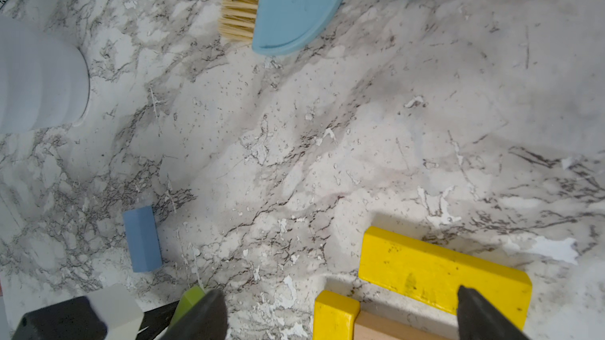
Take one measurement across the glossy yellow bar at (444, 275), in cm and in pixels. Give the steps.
Real size ≈ 3.3 cm
Edge pixels: (435, 308), (452, 250)
Size in the image = √((452 − 435)² + (308 − 250)²) = 60 px
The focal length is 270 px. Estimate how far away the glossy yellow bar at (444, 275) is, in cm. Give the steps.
Depth = focal length × real size / size in the image = 270 × 3.3 / 60 = 14.8 cm
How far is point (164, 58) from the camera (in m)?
0.261
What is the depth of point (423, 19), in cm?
16.2
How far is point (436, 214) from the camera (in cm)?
16.7
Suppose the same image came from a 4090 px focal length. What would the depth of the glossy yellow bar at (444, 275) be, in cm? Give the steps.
Depth = focal length × real size / size in the image = 4090 × 3.3 / 60 = 224.9 cm
